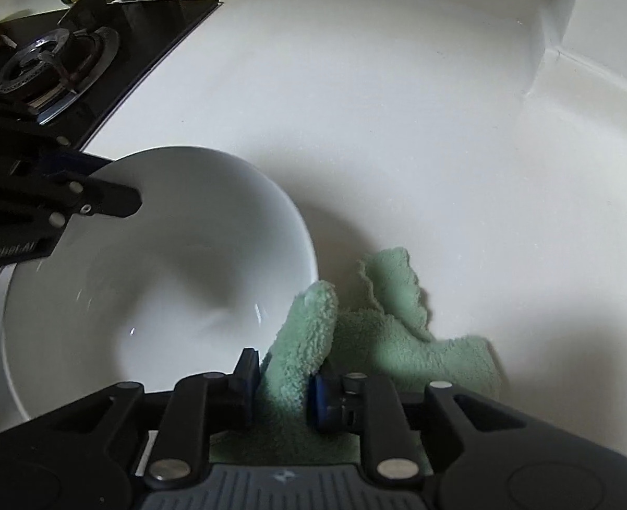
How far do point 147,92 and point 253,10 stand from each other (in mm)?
157

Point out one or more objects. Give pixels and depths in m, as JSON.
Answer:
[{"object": "green cloth", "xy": [378, 337], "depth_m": 0.195}, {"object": "burner", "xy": [50, 62], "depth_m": 0.313}]

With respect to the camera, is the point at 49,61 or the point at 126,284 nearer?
the point at 126,284

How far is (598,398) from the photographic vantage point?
172 mm

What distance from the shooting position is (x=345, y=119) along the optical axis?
27.9 centimetres

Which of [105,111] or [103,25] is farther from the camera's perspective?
[103,25]

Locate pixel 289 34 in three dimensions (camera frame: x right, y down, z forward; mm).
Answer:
(-21, -217, 340)

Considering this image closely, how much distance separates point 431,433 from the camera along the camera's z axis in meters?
0.081

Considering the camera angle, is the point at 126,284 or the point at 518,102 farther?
the point at 518,102

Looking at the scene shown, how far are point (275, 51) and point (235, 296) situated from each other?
9.82 inches

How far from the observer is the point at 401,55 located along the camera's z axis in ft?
1.016

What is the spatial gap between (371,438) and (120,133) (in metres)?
0.329

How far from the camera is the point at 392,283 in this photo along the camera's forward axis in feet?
0.711

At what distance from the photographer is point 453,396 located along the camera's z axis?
0.086 m

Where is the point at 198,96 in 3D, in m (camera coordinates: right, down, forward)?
(-0.099, -0.140, 0.311)

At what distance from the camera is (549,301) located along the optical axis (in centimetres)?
20.2

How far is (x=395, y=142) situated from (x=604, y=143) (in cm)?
18.3

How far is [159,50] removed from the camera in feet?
1.166
